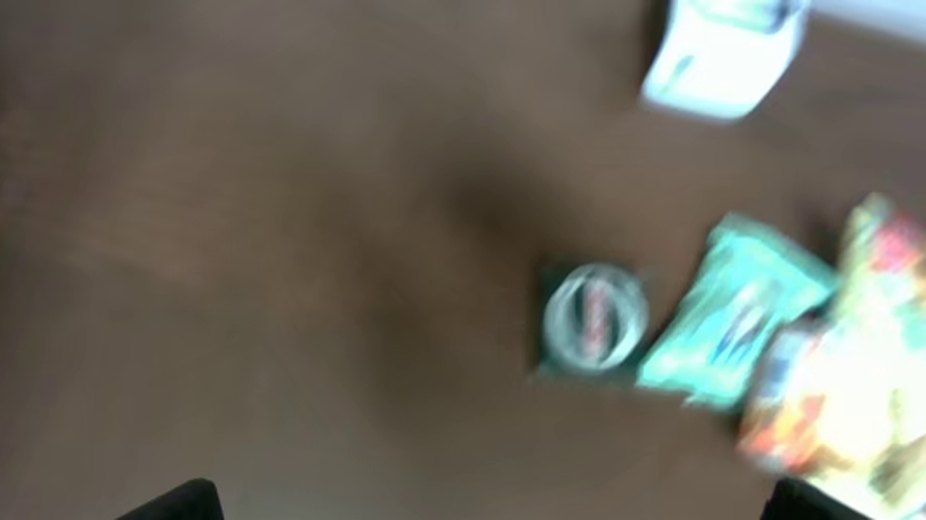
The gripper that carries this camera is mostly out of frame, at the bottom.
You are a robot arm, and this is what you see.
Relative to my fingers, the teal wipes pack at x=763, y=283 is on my right.
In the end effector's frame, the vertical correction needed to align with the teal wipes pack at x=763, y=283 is 2.6 in down.
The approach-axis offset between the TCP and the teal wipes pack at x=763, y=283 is 9.9 in.
